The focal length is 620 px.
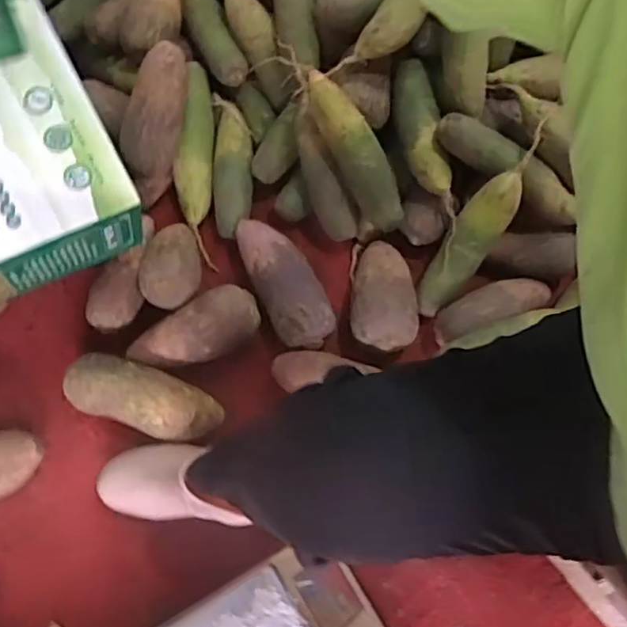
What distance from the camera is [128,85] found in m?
0.877

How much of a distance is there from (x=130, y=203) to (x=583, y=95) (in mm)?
477

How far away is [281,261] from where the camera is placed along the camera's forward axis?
0.784m

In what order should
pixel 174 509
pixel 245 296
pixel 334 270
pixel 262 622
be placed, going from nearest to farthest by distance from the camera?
pixel 262 622, pixel 174 509, pixel 245 296, pixel 334 270

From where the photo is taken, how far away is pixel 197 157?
0.840m

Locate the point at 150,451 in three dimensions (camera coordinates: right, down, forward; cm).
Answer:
(-19.8, 16.8, 75.1)

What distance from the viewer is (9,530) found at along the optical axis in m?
0.726

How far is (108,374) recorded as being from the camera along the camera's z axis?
734 millimetres

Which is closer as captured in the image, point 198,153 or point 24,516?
point 24,516

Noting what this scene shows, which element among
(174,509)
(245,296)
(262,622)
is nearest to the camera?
(262,622)

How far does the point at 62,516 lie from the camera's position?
744 millimetres

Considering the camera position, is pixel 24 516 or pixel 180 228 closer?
pixel 24 516

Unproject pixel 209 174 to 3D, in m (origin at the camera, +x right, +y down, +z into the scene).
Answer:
(-0.140, -0.186, 0.839)

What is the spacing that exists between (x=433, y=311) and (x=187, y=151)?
1.290 ft

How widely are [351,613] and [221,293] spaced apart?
41.1cm

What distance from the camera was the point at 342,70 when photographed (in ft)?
2.602

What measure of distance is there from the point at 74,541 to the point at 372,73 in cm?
68.4

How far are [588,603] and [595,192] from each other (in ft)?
2.062

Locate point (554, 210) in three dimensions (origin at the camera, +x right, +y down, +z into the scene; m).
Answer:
(0.300, -0.129, 0.782)

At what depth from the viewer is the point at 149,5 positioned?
0.826 metres

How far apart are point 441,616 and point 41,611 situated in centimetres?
47.1

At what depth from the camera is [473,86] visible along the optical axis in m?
0.748

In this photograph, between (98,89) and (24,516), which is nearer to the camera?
(24,516)
